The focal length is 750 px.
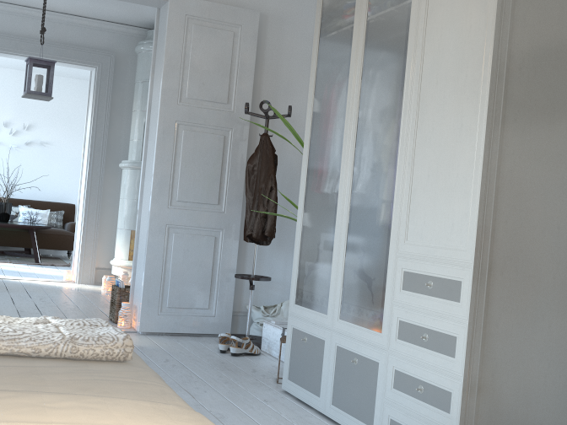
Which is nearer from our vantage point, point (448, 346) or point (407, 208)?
point (448, 346)

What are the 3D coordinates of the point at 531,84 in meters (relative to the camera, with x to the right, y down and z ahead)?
(0.85, -0.44, 2.60)

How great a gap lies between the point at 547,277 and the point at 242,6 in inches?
136

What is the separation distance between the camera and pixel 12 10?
7538 mm

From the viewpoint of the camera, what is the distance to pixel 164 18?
17.1 ft

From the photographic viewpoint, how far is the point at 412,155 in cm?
291

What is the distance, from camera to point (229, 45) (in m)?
5.28

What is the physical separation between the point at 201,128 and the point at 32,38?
3.42 metres

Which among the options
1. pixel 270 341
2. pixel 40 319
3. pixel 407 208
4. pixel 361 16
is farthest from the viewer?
pixel 270 341

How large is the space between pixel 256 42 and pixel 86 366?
4.17 m

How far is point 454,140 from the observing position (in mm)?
2684

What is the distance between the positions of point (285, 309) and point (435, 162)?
109 inches

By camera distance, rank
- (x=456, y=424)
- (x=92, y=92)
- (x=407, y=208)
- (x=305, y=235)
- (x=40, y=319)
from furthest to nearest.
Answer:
(x=92, y=92) → (x=305, y=235) → (x=407, y=208) → (x=456, y=424) → (x=40, y=319)

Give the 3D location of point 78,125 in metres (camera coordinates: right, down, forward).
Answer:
(-3.25, -1.39, 11.77)

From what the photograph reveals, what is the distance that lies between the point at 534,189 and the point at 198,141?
9.85 ft

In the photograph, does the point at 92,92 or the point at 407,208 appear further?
the point at 92,92

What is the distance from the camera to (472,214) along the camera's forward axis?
100 inches

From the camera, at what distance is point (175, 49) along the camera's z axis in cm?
512

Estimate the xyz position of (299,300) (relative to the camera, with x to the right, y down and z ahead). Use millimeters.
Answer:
(140, 756, 6423)

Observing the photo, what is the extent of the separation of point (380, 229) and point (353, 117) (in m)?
2.15

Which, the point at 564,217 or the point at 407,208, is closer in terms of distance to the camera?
the point at 564,217

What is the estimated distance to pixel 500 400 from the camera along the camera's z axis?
8.48 feet

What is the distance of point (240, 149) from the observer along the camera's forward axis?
210 inches
